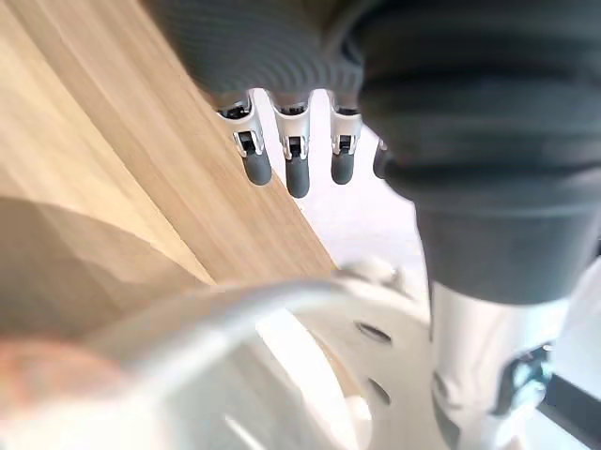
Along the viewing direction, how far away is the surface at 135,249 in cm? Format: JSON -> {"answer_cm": 11.4}
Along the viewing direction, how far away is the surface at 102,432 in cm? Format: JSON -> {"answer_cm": 8.1}
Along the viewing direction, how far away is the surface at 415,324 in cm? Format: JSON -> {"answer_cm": 8.9}
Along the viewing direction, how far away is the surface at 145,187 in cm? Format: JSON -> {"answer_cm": 13.0}
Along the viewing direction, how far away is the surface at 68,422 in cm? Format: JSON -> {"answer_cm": 6.8}
